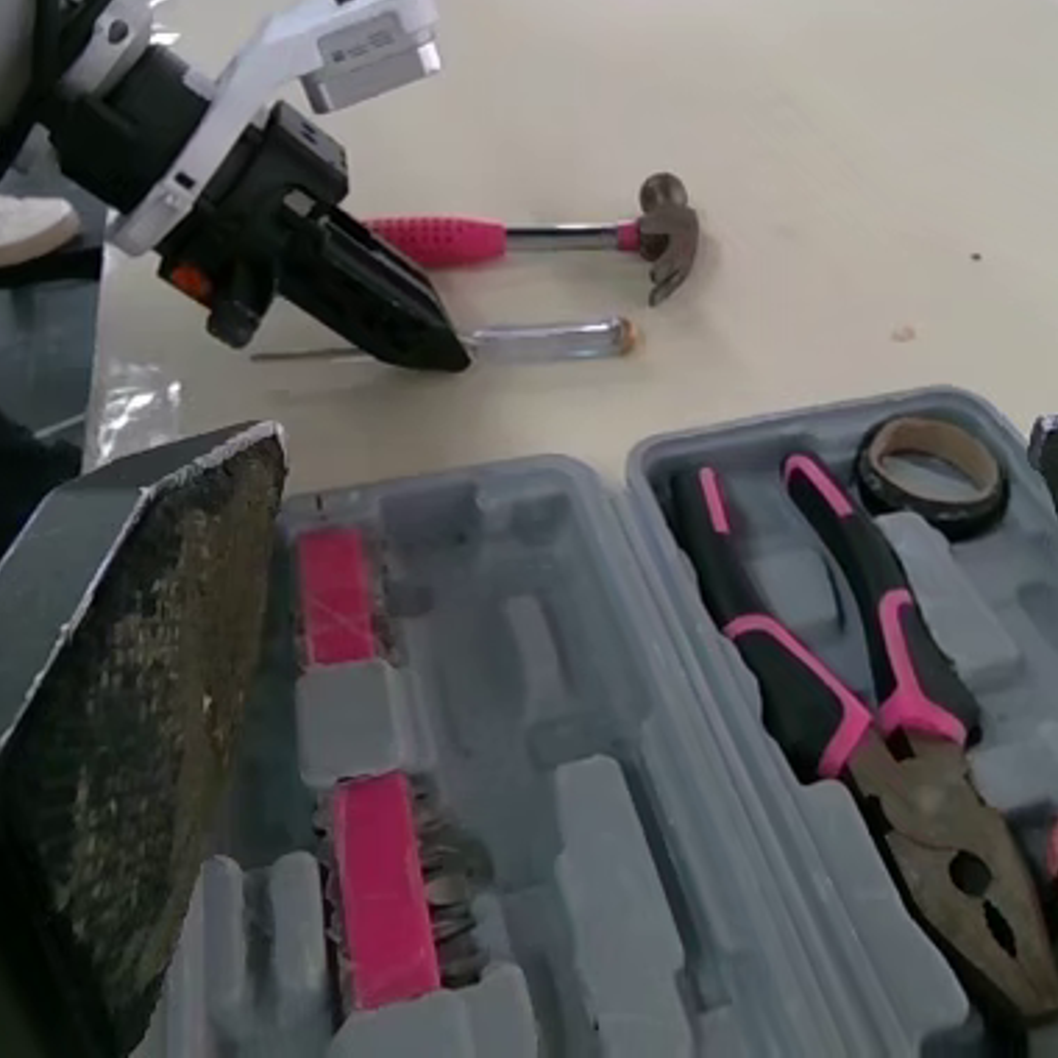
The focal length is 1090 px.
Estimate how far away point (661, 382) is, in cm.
37.2
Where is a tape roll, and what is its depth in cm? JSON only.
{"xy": [931, 438], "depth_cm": 32.3}
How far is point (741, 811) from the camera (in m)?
0.225
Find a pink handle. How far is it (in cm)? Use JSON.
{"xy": [441, 243], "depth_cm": 42.1}
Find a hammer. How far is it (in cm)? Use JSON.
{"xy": [664, 235], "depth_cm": 41.5}
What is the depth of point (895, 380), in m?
0.376
